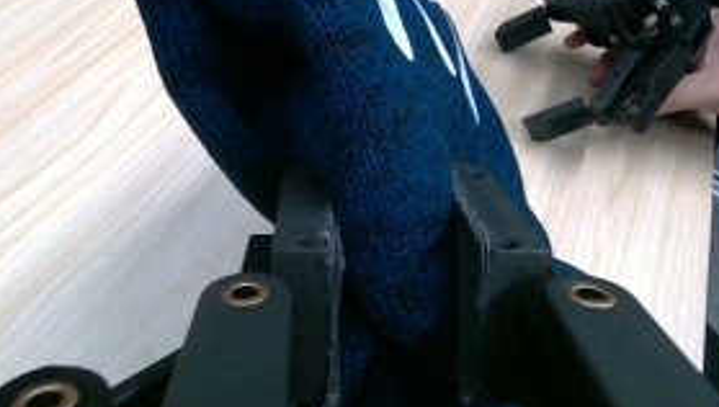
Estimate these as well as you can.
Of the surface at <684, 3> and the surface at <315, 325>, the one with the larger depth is the surface at <684, 3>.
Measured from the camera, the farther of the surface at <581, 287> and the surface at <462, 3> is the surface at <462, 3>.
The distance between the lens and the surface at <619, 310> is 0.070 meters.
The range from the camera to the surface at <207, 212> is 0.304 meters.
